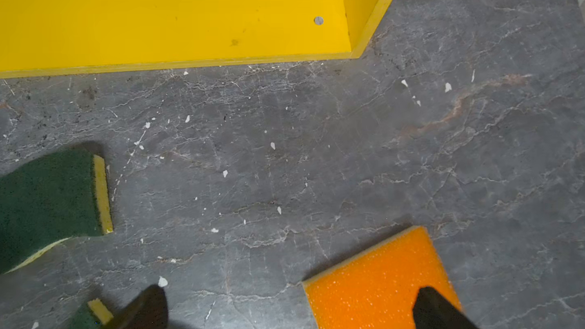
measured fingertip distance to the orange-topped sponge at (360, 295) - 15.2 centimetres
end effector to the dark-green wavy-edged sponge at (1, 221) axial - 9.7 centimetres
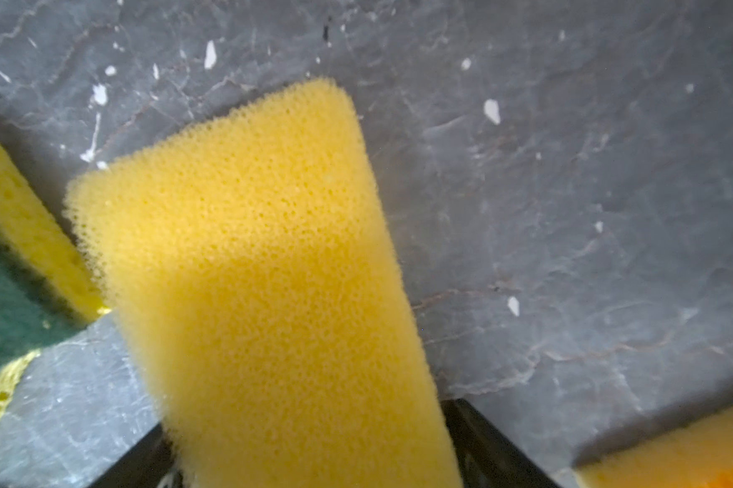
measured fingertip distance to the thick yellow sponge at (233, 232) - 6.4 centimetres
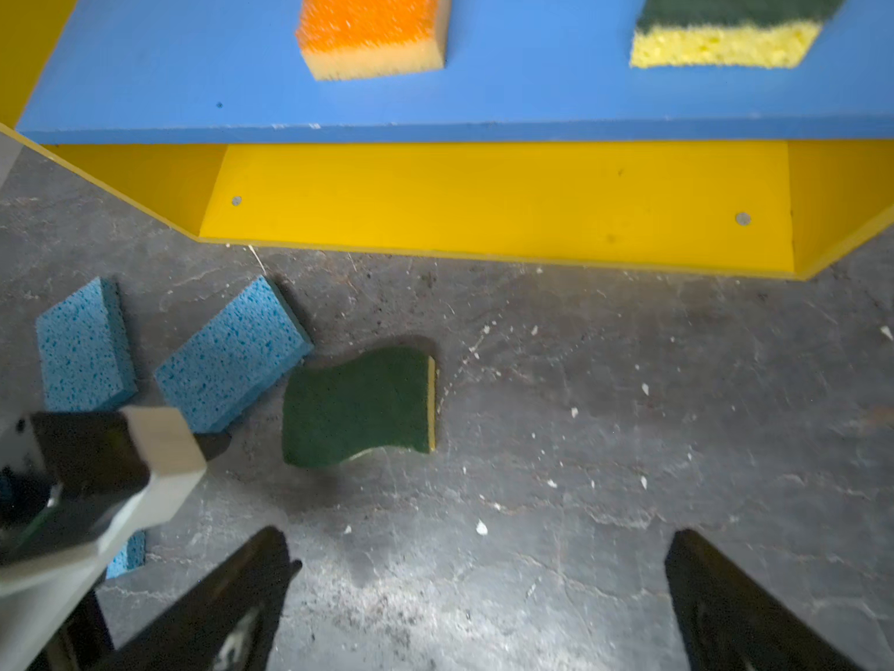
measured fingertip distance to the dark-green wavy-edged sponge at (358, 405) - 20.4 centimetres
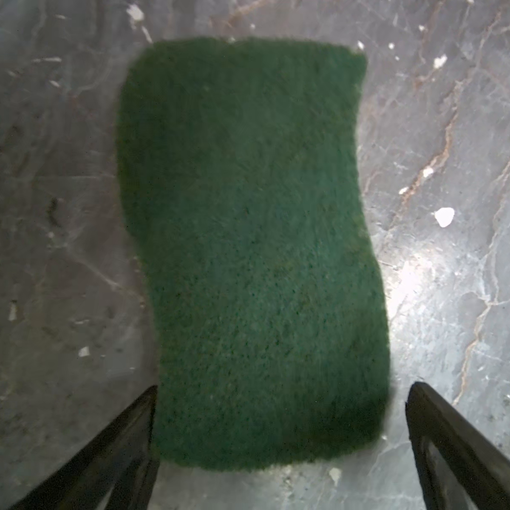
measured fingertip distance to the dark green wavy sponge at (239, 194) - 6.9 centimetres
